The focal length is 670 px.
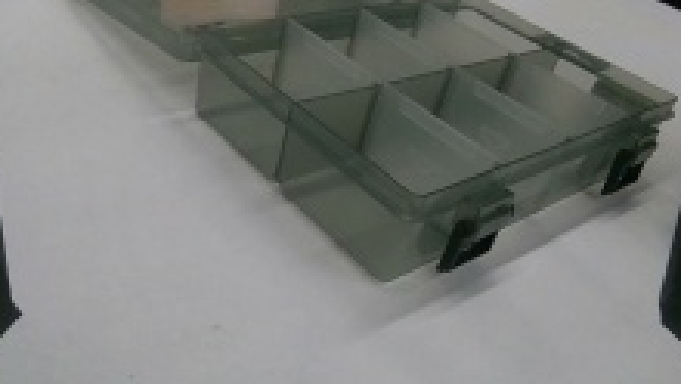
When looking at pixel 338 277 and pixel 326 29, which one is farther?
pixel 326 29

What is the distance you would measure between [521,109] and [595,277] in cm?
7.4

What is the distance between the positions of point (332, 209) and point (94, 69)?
0.480 feet

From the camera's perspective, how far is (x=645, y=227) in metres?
0.323

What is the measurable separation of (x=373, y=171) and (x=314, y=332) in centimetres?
5.7

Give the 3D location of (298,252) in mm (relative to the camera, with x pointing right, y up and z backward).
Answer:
(-16, -22, -247)

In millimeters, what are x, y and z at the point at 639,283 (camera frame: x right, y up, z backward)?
(120, -37, -288)

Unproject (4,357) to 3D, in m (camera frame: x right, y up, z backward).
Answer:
(-0.094, -0.047, -0.179)

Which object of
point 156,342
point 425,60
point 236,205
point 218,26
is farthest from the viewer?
point 425,60

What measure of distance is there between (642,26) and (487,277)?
0.383 meters

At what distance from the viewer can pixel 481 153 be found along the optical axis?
0.836 ft

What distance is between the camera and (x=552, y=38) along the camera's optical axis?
0.378m

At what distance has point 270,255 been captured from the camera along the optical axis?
24.1 centimetres

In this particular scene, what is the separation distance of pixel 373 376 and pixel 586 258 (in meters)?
0.126

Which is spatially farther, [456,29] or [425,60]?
[456,29]

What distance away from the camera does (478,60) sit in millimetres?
353

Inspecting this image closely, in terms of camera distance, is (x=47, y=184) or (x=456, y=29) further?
(x=456, y=29)

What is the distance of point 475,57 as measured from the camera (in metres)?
0.354

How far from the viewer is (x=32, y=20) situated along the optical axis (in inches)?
13.24

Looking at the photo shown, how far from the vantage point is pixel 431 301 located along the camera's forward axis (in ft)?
0.806

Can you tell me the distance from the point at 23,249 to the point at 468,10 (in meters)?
0.290

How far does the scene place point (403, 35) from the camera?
32.9 centimetres

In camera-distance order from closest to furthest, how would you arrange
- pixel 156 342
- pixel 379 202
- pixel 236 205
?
pixel 156 342 < pixel 379 202 < pixel 236 205
